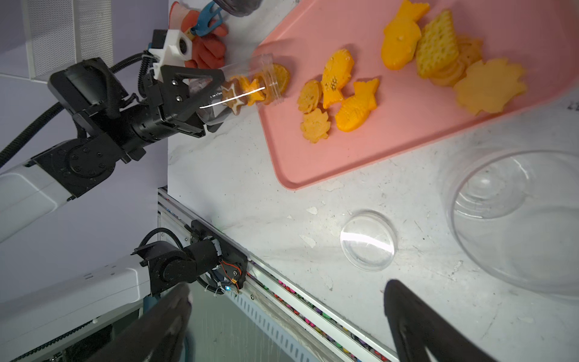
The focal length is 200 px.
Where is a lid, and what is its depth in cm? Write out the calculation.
Pixel: (366, 235)
Opposite edges: (346, 257), (391, 227)
Size in pixels = √((391 - 346)² + (257 - 227)²) = 54 px
Physical size ≈ 7.2 cm
Distance from the camera = focal length × physical size / size in pixels = 200 × 7.2 / 54 = 26.7 cm
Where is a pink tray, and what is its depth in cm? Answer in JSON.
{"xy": [407, 115], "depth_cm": 21.9}
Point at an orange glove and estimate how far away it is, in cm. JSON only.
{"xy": [208, 46], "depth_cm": 38.9}
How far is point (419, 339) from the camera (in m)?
0.07
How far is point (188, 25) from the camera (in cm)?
43.3
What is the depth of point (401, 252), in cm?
23.8
